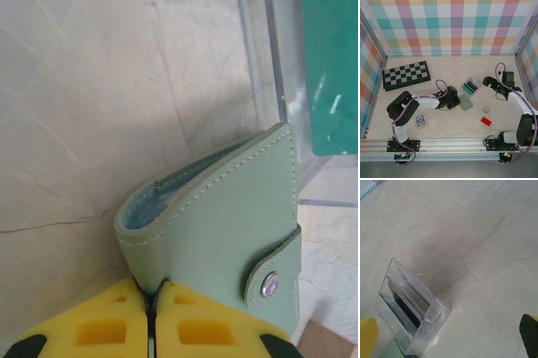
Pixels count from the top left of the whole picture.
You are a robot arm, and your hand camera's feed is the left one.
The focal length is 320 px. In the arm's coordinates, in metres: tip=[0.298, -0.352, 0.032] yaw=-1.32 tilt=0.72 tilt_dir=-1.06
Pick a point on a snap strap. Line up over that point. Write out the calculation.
Snap strap: pixel (270, 282)
Going straight down, the gripper lands at: (126, 281)
Gap right in the image ≈ 0.048 m
Gap up in the image ≈ -0.009 m
Image right, in the arm's axes = (cos(yaw), sin(yaw)) = (cos(-1.32), sin(-1.32)) = (0.248, -0.969)
Image up, in the arm's axes = (-sin(yaw), cos(yaw)) = (0.969, 0.248)
Move = gap right · image right + gap up · image up = 0.048 · (0.248, -0.969) + (-0.009) · (0.969, 0.248) = (0.003, -0.049) m
New position = tip + move = (0.298, -0.352) + (0.003, -0.049) = (0.301, -0.401) m
Distance to move = √(0.003² + (-0.049)²) = 0.049 m
Lined up to begin with (within 0.02 m)? 0.049 ≥ 0.02, so no
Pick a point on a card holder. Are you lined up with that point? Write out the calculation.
Card holder: pixel (220, 229)
Going straight down, the gripper lands at: (126, 281)
Gap right in the image ≈ 0.021 m
Gap up in the image ≈ 0.019 m
Image right, in the arm's axes = (cos(yaw), sin(yaw)) = (cos(-1.32), sin(-1.32)) = (0.248, -0.969)
Image up, in the arm's axes = (-sin(yaw), cos(yaw)) = (0.969, 0.248)
Move = gap right · image right + gap up · image up = 0.021 · (0.248, -0.969) + 0.019 · (0.969, 0.248) = (0.024, -0.016) m
New position = tip + move = (0.298, -0.352) + (0.024, -0.016) = (0.322, -0.368) m
Distance to move = √(0.024² + (-0.016)²) = 0.029 m
Lined up (within 0.02 m)? 0.029 ≥ 0.02, so no
